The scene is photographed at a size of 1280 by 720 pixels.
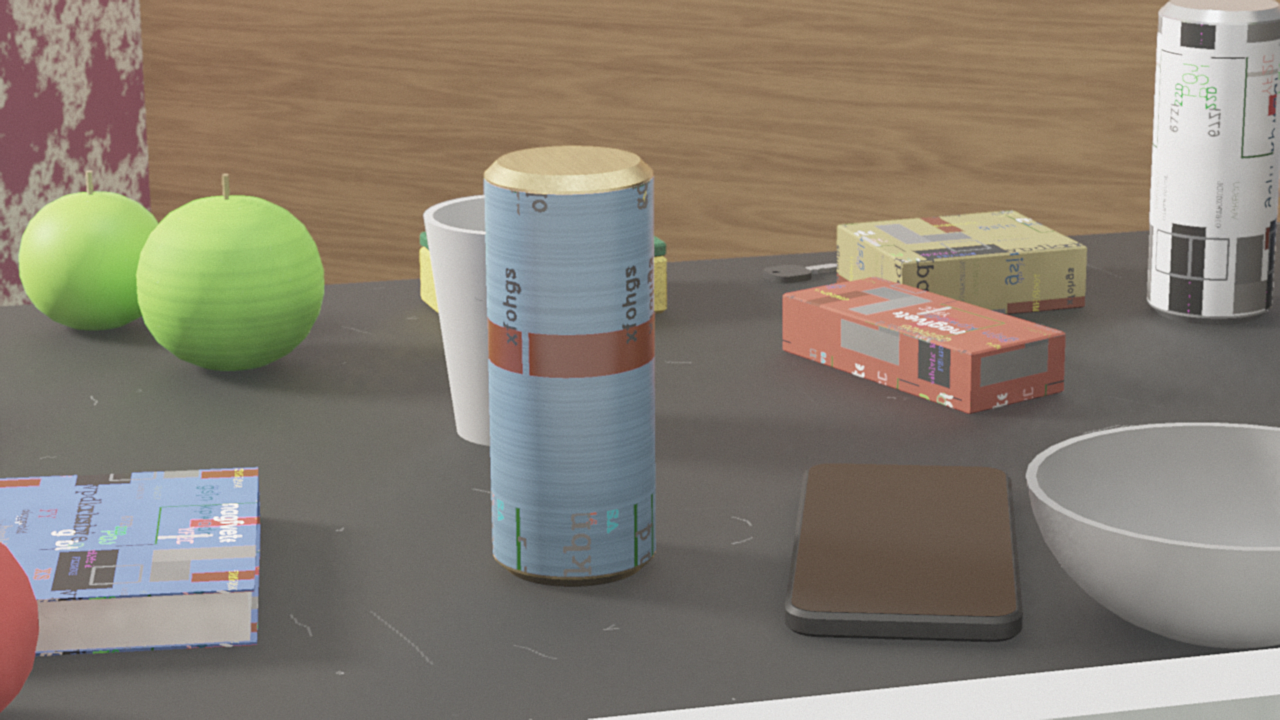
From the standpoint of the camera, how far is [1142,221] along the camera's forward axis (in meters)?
4.431

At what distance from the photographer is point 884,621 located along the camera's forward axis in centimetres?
85.1

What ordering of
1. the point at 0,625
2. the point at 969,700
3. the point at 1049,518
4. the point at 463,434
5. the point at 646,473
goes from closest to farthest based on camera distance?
the point at 969,700, the point at 0,625, the point at 1049,518, the point at 646,473, the point at 463,434

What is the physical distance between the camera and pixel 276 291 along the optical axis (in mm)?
1111

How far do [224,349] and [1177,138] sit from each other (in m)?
0.405

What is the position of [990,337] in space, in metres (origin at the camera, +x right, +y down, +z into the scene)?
(0.136, -0.009, 1.090)

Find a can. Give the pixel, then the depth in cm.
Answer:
[1215,161], 117.6 cm

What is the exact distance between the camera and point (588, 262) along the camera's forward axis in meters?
0.867

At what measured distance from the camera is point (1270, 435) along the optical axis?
91.0 centimetres

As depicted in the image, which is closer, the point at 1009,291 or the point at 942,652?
the point at 942,652

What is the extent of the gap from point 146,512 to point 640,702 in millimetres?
200

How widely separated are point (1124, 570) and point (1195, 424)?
11.1 centimetres

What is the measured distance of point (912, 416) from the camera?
1.075m

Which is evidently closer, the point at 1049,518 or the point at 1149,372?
the point at 1049,518

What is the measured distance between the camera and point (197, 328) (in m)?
1.110

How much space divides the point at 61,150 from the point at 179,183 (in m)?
0.290

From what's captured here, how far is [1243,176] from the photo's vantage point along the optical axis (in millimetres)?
1178

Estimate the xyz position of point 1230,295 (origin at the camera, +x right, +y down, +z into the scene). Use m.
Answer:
(0.250, -0.027, 1.191)
